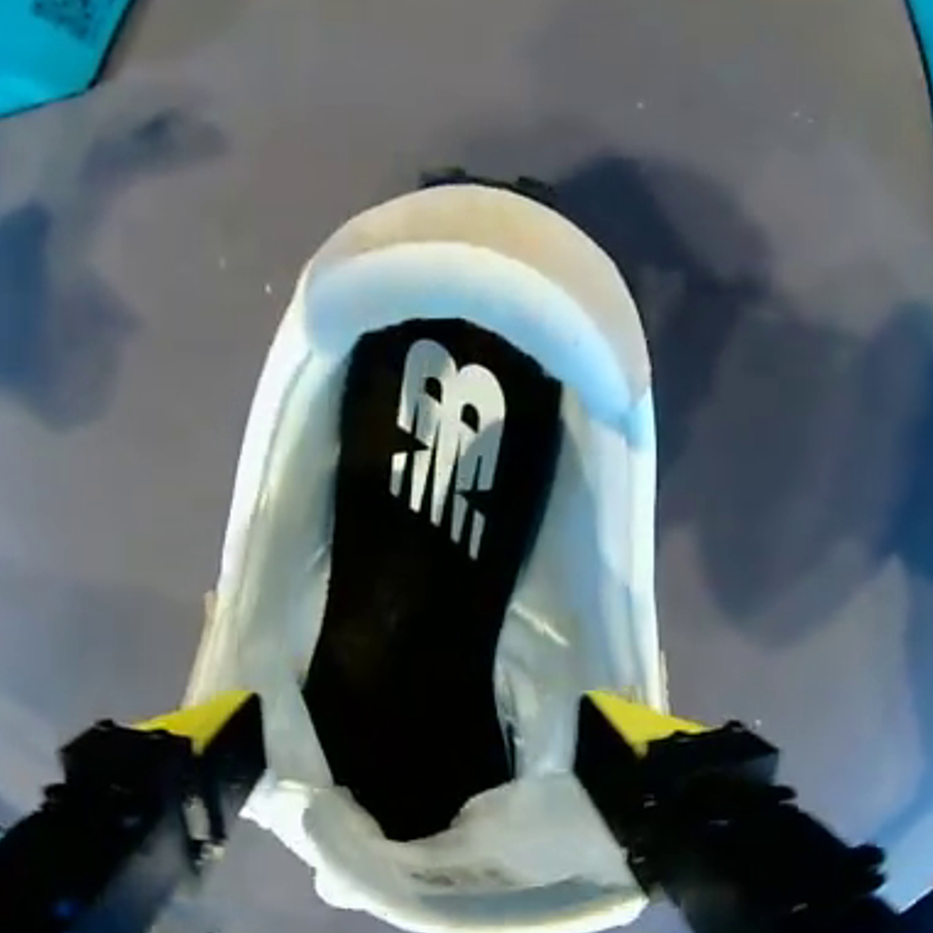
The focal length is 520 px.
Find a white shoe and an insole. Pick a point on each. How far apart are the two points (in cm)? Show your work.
White shoe: pixel (439, 569), depth ≈ 15.0 cm
Insole: pixel (449, 432), depth ≈ 13.8 cm
Offset across the image ≈ 3.8 cm
Depth offset = 15.0 − 13.8 = 1.2 cm
Straight-line distance = √(offset across the image² + depth offset²) = √(3.8² + 1.2²) = 4.0 cm
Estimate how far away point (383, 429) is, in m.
0.141
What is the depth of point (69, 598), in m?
0.222
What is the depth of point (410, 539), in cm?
14.9
